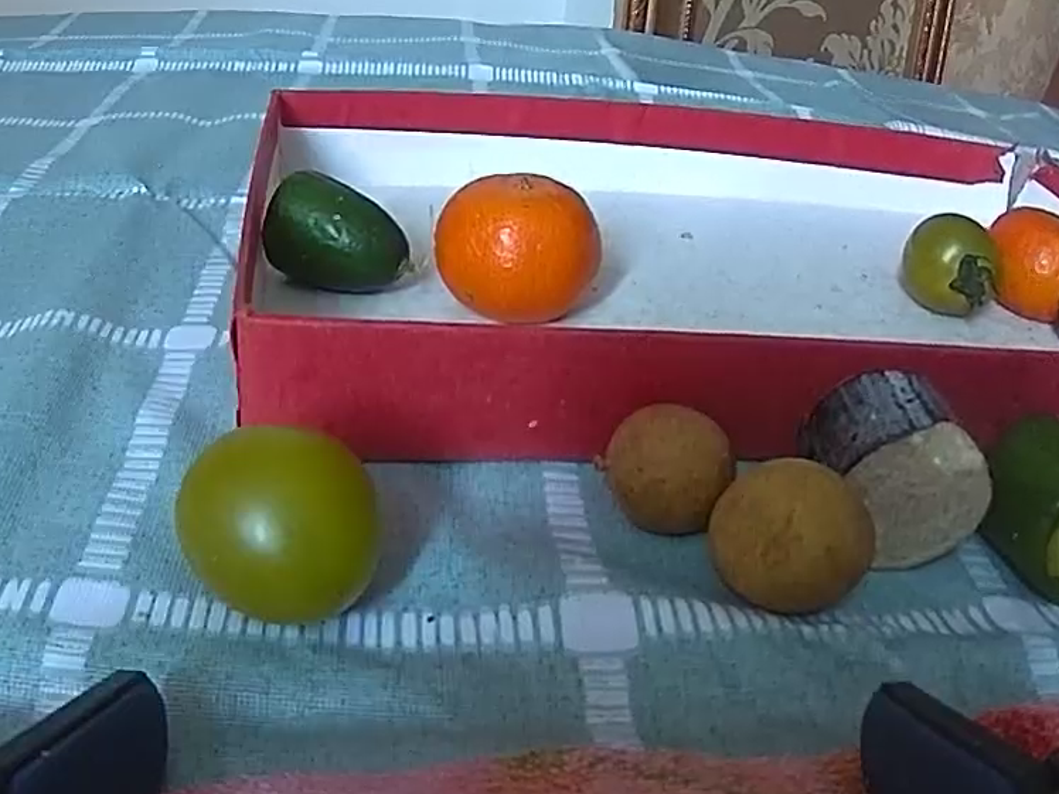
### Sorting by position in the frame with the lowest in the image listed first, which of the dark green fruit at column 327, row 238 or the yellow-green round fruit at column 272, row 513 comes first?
The yellow-green round fruit

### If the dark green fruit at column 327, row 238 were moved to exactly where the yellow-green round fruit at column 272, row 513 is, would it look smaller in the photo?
No

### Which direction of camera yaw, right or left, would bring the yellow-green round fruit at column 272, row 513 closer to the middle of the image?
Left

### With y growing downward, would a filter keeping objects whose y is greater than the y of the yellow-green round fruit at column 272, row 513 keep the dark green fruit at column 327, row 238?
No

